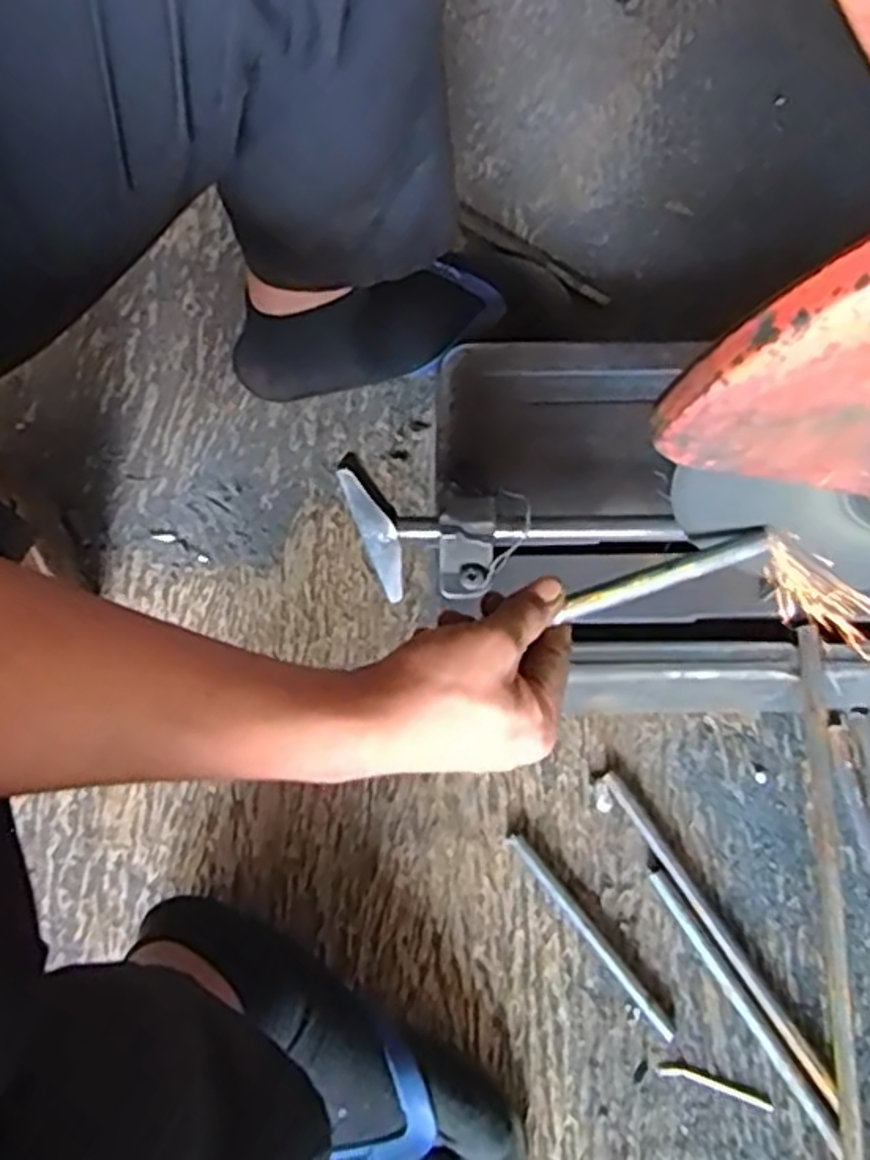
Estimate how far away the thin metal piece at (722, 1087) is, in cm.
54.3
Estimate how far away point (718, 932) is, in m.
0.565
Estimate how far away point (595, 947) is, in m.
0.561
